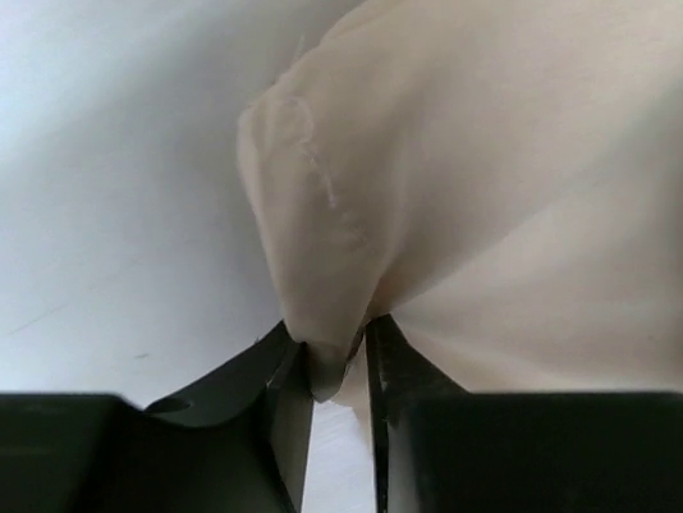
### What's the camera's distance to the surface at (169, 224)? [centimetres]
11.8 centimetres.

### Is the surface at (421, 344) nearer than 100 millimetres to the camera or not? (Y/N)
N.

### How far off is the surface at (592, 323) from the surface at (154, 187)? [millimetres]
137 millimetres.

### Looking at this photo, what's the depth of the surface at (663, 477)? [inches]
1.2 inches.

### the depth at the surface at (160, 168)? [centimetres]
10.8 centimetres.

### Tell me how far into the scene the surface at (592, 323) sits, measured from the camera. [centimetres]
15.9 centimetres.

